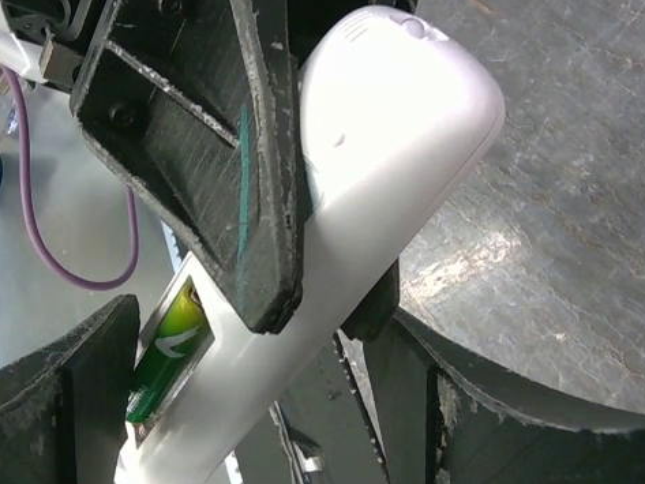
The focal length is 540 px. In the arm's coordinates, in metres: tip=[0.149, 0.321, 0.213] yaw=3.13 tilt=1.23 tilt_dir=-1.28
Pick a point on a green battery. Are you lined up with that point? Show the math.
Green battery: at (182, 331)
Where the gripper would land, going straight down: (248, 303)
Error right in the picture ~ -0.002 m
Error up in the picture ~ -0.009 m
Picture right, in the arm's axes = (cos(yaw), sin(yaw)) = (cos(3.13), sin(3.13)) = (-1.000, 0.012)
Picture up, in the arm's axes = (-sin(yaw), cos(yaw)) = (-0.012, -1.000)
Move = error right * picture right + error up * picture up = -0.002 * (-1.000, 0.012) + (-0.009) * (-0.012, -1.000) = (0.002, 0.009) m
New position = tip + move = (0.149, 0.321) + (0.002, 0.009) = (0.151, 0.330) m
Distance to move = sqrt(0.002**2 + 0.009**2) = 0.009 m
Lined up (within 0.02 m)? 0.009 < 0.02, so yes
